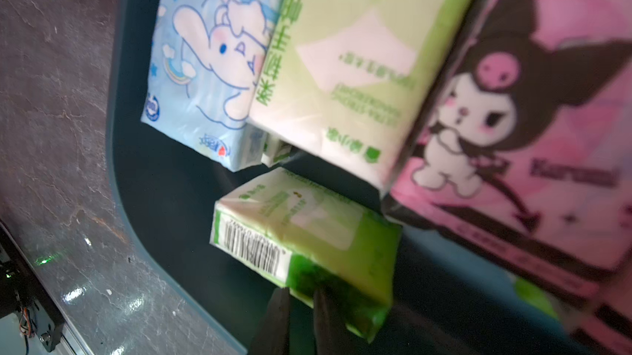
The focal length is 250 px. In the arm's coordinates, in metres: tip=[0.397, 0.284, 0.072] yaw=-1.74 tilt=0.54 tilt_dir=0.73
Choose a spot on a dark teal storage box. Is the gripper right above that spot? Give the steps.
Dark teal storage box: at (457, 313)
Going straight down, the gripper lands at: (301, 300)
Error right in the picture ≈ 0.059 m
Error up in the picture ≈ -0.021 m
Picture right, in the arm's axes = (cos(yaw), sin(yaw)) = (cos(-1.74), sin(-1.74)) = (-0.168, -0.986)
Picture up, in the arm's axes = (-sin(yaw), cos(yaw)) = (0.986, -0.168)
Move = error right × picture right + error up × picture up = 0.059 × (-0.168, -0.986) + (-0.021) × (0.986, -0.168) = (-0.031, -0.055) m
New position = tip + move = (0.397, 0.284) + (-0.031, -0.055) = (0.366, 0.229) m
Length of the move = √((-0.031)² + (-0.055)²) = 0.063 m
Lined up (within 0.02 m)? 0.063 ≥ 0.02, so no
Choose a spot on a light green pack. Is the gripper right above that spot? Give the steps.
Light green pack: at (301, 234)
Going straight down, the gripper lands at: (301, 300)
Error right in the picture ≈ -0.002 m
Error up in the picture ≈ 0.023 m
Picture right, in the arm's axes = (cos(yaw), sin(yaw)) = (cos(-1.74), sin(-1.74)) = (-0.168, -0.986)
Picture up, in the arm's axes = (-sin(yaw), cos(yaw)) = (0.986, -0.168)
Move = error right × picture right + error up × picture up = -0.002 × (-0.168, -0.986) + 0.023 × (0.986, -0.168) = (0.023, -0.002) m
New position = tip + move = (0.397, 0.284) + (0.023, -0.002) = (0.420, 0.282) m
Length of the move = √(0.023² + (-0.002)²) = 0.023 m
Lined up (within 0.02 m)? 0.023 ≥ 0.02, so no
